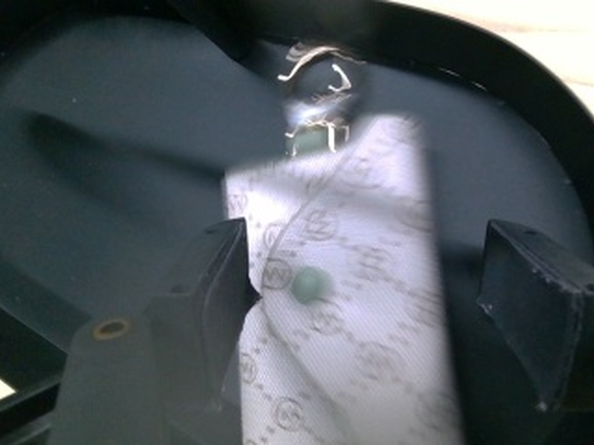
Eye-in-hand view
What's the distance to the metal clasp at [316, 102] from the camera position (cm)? 14.5 cm
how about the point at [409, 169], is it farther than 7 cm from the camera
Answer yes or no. Yes
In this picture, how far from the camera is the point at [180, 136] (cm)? 16.7 cm
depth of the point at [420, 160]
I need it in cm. 12.7 cm
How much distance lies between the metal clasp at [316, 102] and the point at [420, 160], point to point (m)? 0.044 m
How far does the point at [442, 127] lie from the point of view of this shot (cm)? 12.6 cm
